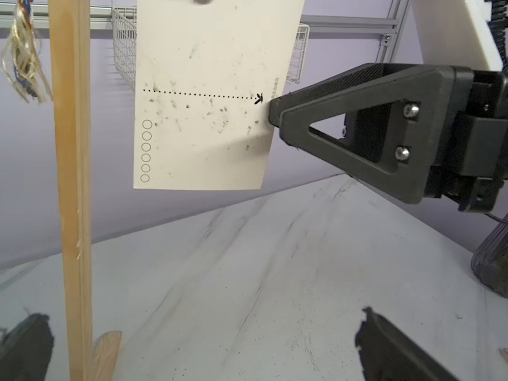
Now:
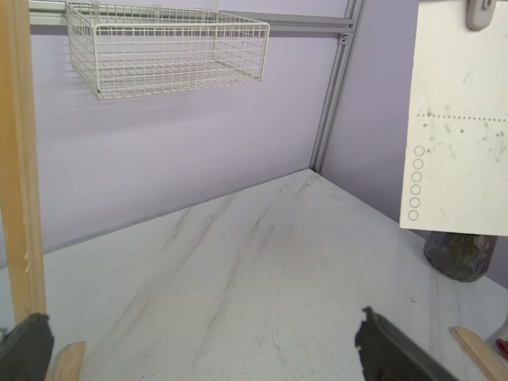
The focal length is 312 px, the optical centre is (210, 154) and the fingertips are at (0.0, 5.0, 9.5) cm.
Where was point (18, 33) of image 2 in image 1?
[81, 38]
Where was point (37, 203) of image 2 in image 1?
[89, 196]
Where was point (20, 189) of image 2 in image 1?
[80, 180]
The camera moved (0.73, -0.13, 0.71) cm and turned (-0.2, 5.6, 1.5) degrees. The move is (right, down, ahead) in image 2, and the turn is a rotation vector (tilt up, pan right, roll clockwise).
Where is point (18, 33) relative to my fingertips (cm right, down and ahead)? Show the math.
In image 1: (81, 38)
Lens distortion: small
With the camera's turn undone = (81, 38) rotated by (0.2, -5.6, -1.5) degrees = (40, 35)
Parallax in x = 40 - 18 = 22 px
Pixels from centre = 40 - 210 = -170 px
Depth = (focal length · move right - pixels from centre · move ahead) / parallax = (312 · 0.73 - (-170) · 0.71) / 22 = (227.76 - (-120.7)) / 22 = 348.46 / 22 = 15.8 cm
Right of the camera ≈ -9.7 cm
Down from the camera ≈ -5.8 cm
From the fingertips = (right, down, depth) - fingertips = (-9.7, -5.8, 15.8) - (0.0, 5.0, 9.5) = (-9.7, -10.8, 6.3) cm
Between the fingers? no
